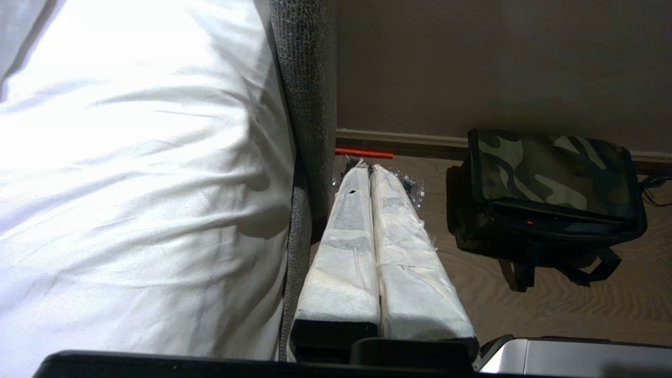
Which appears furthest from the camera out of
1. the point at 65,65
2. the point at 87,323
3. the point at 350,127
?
the point at 350,127

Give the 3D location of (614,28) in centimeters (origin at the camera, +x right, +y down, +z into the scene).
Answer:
(46.2, -27.5, 56.1)

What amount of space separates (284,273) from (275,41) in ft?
0.848

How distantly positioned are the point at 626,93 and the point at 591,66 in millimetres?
120

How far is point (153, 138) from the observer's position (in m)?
0.235

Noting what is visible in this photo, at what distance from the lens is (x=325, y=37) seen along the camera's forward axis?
337mm

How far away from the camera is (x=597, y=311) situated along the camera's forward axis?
0.731 meters

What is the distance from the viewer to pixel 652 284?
75.8 centimetres

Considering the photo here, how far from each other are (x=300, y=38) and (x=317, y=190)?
30.0 centimetres

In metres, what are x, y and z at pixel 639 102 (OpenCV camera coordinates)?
(0.620, -0.187, 0.691)

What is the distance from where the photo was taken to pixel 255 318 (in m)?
0.300

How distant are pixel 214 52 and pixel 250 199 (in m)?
0.121

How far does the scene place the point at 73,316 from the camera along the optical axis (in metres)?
0.178

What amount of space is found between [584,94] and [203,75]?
74.8 centimetres

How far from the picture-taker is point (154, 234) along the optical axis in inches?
8.13

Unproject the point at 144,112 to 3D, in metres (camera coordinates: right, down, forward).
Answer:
(-0.135, -0.058, 0.242)

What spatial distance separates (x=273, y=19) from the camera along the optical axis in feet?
0.918

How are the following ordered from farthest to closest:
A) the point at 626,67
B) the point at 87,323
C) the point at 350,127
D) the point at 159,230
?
the point at 350,127, the point at 626,67, the point at 159,230, the point at 87,323

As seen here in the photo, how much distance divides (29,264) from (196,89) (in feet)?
0.487

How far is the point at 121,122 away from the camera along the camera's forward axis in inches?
9.27

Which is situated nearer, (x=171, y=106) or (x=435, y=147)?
(x=171, y=106)

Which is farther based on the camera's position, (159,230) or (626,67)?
(626,67)

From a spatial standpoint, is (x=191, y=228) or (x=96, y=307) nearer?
(x=96, y=307)
